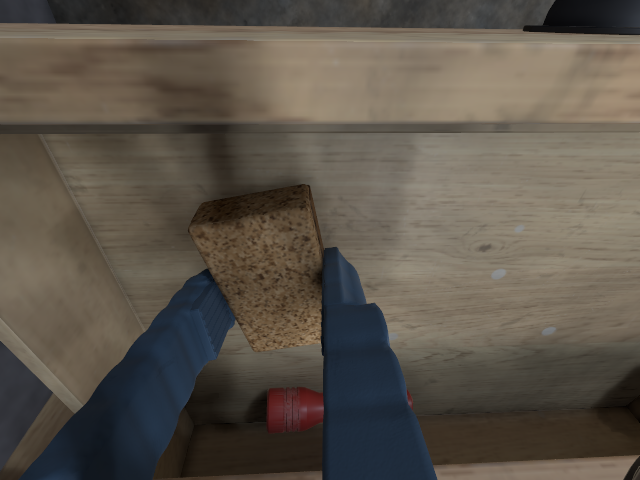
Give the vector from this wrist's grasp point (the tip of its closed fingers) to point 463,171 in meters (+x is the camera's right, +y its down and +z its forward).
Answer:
(0.090, -0.067, 0.006)

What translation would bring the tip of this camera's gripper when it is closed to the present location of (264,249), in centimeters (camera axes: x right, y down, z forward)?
(-3.3, -1.7, -3.6)

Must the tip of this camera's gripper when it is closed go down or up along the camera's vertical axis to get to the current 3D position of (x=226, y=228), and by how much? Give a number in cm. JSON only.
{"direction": "up", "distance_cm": 2.8}

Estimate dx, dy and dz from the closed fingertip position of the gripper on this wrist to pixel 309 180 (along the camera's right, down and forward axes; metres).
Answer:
(-0.011, -0.061, 0.004)

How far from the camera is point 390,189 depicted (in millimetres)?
203

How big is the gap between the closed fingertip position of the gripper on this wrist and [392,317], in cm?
12.2

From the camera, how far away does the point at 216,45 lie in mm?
64

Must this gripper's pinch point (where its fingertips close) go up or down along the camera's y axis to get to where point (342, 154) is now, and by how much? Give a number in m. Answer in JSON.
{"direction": "up", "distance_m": 0.075}

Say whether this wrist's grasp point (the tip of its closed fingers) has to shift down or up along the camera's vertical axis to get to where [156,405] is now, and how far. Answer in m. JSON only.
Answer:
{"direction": "down", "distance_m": 0.038}

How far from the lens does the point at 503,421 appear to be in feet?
1.321

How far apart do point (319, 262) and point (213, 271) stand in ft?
0.190

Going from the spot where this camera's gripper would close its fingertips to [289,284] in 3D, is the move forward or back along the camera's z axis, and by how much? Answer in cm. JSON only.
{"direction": "back", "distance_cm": 2.0}

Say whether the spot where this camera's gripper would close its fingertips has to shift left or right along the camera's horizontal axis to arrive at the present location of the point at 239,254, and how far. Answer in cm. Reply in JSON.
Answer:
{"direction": "left", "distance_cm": 4.6}

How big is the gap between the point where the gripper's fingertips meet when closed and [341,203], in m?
0.051

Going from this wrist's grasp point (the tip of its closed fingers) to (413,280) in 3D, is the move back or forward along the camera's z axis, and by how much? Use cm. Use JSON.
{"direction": "forward", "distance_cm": 6.3}

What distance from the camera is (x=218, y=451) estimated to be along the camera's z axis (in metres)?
0.371

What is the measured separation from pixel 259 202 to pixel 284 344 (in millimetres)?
105

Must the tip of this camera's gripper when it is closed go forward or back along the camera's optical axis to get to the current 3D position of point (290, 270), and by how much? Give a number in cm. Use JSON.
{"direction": "back", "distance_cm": 2.7}

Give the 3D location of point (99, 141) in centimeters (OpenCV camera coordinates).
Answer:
(-12.9, -5.8, 17.6)
